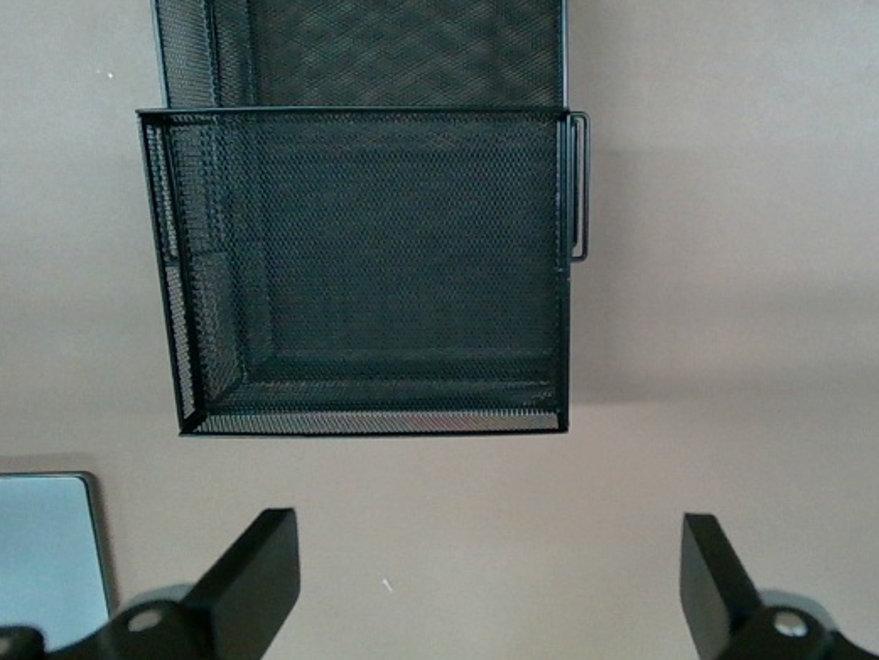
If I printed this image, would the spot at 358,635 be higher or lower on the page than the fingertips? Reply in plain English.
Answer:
The spot at 358,635 is lower in the image.
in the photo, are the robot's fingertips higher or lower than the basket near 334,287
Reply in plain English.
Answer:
In the photo, the robot's fingertips appear lower than the basket near 334,287.
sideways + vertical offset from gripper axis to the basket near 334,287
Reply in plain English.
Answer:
Needs 15.3 centimeters to the left and 1.9 centimeters up to point at the basket near 334,287.
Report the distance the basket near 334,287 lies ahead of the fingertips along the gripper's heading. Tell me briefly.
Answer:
Still 37.7 centimeters.
